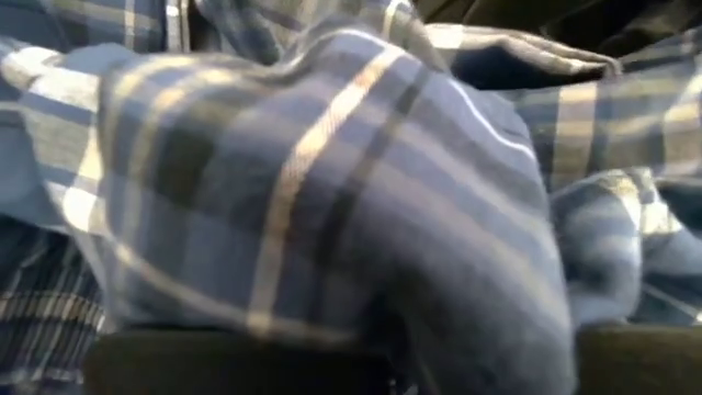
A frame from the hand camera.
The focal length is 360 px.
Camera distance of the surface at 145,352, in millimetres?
36 mm
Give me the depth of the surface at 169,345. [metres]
0.035 m
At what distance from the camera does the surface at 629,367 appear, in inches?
1.4 in
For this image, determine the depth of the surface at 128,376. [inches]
1.4 in
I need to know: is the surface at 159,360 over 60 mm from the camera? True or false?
false
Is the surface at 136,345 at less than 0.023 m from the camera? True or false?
false
